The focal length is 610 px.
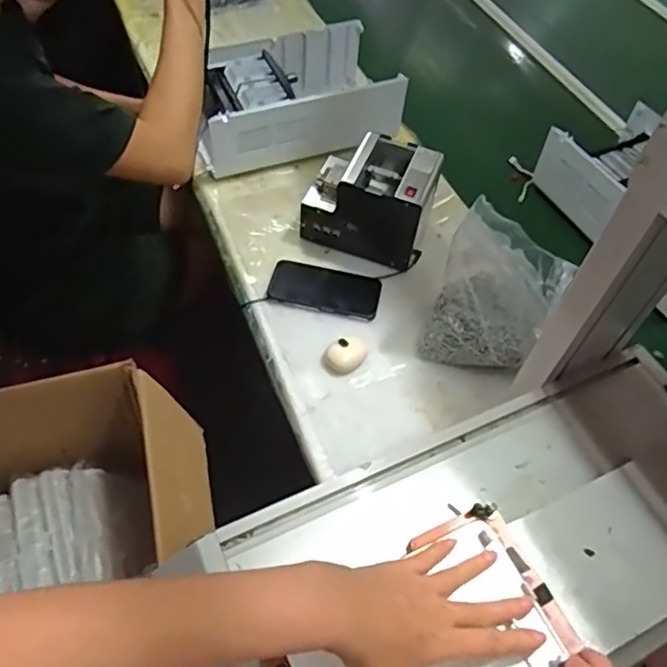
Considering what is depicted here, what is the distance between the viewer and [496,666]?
0.456 metres

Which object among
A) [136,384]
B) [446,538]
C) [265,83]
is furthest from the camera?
[265,83]

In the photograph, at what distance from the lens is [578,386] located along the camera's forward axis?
2.180 feet

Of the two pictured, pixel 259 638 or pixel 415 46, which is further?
pixel 415 46

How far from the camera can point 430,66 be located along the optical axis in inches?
84.22

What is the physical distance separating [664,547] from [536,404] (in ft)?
0.579

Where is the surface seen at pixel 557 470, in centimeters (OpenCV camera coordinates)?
(22.1, 13.5, 60.3)

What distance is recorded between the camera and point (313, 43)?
3.701ft

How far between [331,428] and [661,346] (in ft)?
1.830

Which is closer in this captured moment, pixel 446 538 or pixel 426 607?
pixel 426 607

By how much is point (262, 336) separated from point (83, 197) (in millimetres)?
412

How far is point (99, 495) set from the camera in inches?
32.80

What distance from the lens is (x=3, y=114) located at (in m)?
0.805

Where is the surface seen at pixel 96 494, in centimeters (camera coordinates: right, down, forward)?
(-32.0, 21.7, 82.5)

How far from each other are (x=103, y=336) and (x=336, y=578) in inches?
39.68

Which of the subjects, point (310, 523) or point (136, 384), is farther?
point (136, 384)

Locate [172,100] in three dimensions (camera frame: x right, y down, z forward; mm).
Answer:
(-228, -330, 865)

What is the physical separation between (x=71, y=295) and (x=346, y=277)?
57.2cm

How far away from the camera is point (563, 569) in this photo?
20.66 inches

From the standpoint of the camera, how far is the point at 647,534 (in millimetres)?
545

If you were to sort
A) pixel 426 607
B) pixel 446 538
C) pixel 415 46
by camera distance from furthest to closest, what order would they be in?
pixel 415 46 → pixel 446 538 → pixel 426 607

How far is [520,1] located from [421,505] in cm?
232.0

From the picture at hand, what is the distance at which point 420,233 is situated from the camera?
3.229 feet
